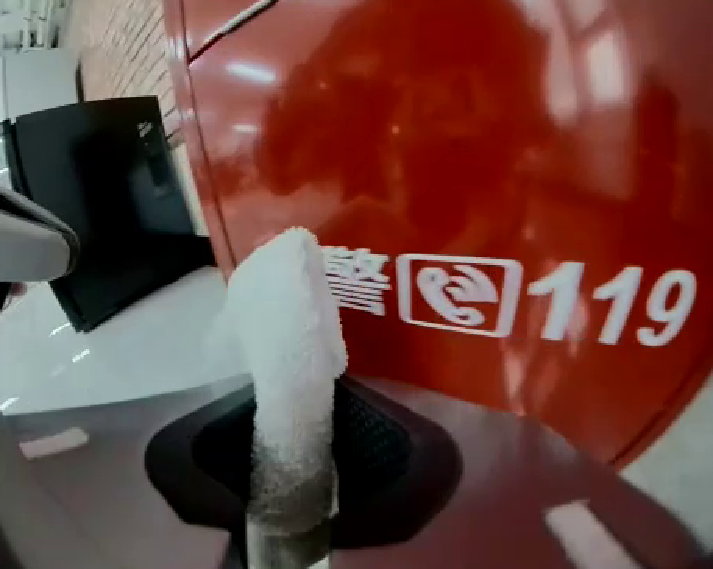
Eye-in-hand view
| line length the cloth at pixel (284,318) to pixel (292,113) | 9 cm |
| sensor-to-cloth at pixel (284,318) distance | 6 cm |
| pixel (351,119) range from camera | 8 cm |
